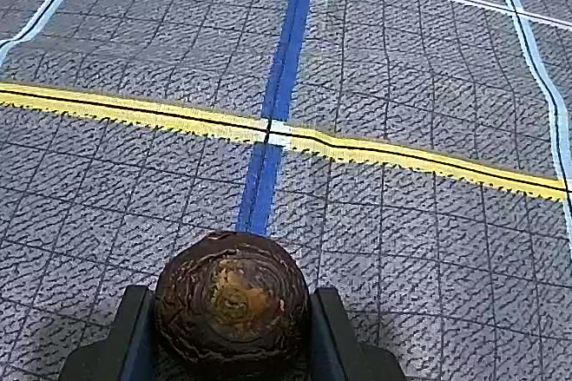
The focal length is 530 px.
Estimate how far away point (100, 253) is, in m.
0.139
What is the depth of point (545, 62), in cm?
19.5
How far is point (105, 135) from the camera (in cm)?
16.5
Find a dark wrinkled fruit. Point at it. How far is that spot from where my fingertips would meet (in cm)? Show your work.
Where the fingertips would meet: at (232, 315), depth ≈ 12.9 cm
Dark wrinkled fruit: at (230, 298), depth ≈ 10.8 cm
Forward = object depth - fingertip depth = 10.8 - 12.9 = -2.1 cm
Right of the fingertips ≈ -0.1 cm
Down from the fingertips ≈ -1.0 cm
Total distance = sqrt(forward^2 + right^2 + down^2) = sqrt((-2.1)^2 + (-0.1)^2 + (-1.0)^2) = 2.3 cm
